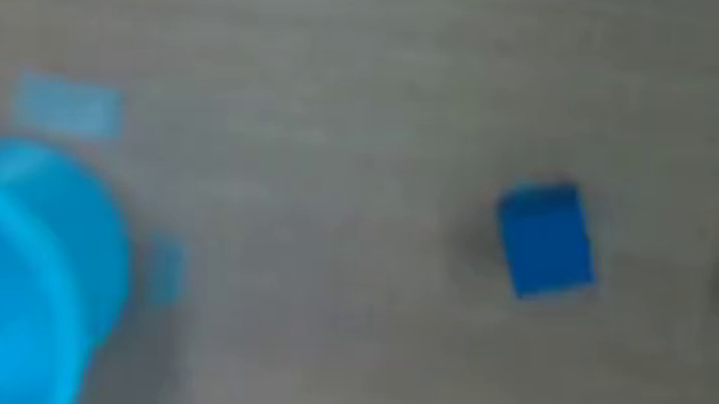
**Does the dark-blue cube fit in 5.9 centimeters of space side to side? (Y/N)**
Y

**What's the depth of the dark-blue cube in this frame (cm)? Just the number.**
37.1

